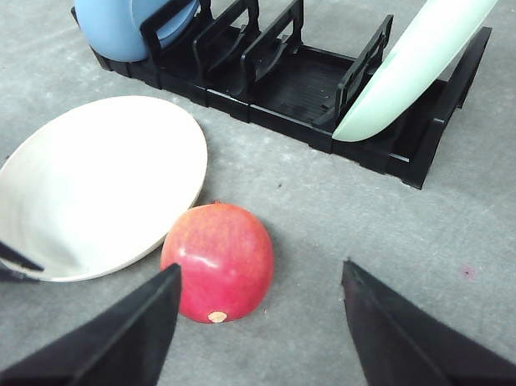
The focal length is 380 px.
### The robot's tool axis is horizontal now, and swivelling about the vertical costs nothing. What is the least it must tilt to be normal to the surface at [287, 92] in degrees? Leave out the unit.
88

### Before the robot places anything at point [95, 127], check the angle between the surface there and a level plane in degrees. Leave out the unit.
72

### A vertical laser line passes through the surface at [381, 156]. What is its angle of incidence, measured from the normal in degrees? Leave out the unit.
78

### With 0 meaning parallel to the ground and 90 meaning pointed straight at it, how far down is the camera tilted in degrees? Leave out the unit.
55

